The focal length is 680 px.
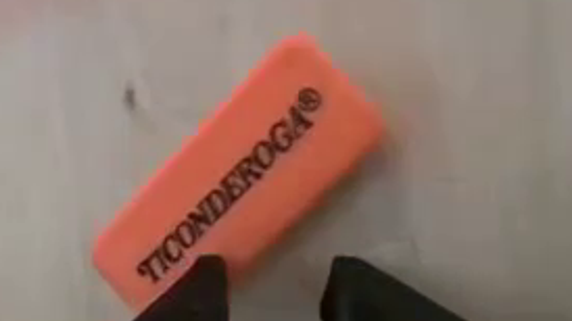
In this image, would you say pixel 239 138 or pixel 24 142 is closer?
pixel 239 138

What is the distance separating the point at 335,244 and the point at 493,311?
0.022 m

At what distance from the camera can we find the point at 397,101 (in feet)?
0.297

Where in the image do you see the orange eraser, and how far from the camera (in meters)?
(236, 171), 0.093 meters

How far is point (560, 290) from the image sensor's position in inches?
3.20

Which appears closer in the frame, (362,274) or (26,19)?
(362,274)

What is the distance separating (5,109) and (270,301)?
0.060m

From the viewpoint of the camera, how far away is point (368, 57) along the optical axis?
0.093 m

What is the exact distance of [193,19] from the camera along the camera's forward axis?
0.340 ft

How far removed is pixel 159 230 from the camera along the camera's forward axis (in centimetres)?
9.7

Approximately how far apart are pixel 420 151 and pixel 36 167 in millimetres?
65

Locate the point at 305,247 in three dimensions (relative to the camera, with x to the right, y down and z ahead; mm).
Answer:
(3, 12, 95)

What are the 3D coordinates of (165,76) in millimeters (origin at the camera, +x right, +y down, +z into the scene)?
(-19, -13, 105)

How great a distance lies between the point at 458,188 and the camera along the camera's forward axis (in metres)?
0.087

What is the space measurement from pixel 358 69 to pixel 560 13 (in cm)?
2.5

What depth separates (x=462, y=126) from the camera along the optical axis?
8.7 centimetres

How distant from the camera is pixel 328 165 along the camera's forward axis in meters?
0.089
